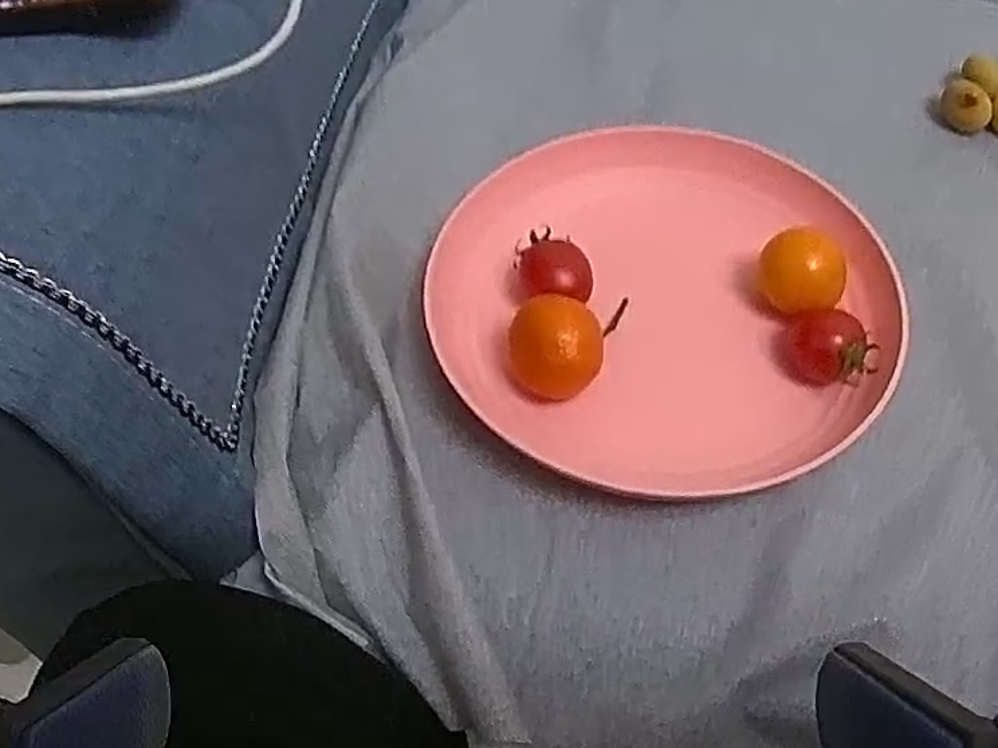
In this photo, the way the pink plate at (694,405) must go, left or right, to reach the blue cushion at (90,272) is left.
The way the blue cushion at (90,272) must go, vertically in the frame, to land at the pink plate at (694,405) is down.
